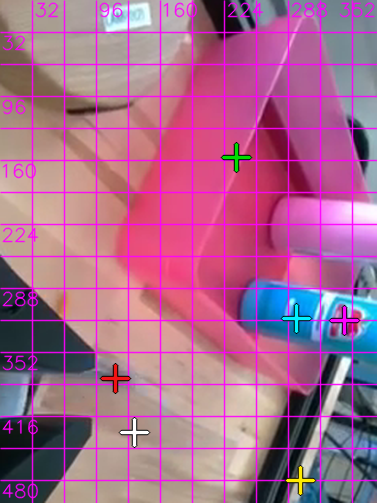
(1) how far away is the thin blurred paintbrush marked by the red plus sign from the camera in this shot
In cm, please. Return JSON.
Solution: {"result_cm": 34.1}
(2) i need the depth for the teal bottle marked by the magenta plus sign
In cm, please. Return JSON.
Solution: {"result_cm": 41.6}
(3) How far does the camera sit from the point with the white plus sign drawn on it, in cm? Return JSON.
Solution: {"result_cm": 37.1}
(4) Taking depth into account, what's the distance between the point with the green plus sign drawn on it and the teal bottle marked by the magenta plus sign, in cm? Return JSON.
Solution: {"result_cm": 18.2}
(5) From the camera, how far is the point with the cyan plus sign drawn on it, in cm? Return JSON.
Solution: {"result_cm": 43.7}
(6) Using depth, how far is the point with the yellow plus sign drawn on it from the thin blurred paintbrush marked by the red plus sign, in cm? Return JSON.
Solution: {"result_cm": 47.8}
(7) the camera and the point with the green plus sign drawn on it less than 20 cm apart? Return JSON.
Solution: {"result": false}
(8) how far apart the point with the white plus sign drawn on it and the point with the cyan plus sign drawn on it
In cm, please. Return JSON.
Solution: {"result_cm": 16.6}
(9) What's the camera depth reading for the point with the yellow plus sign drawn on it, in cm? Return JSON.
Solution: {"result_cm": 69.9}
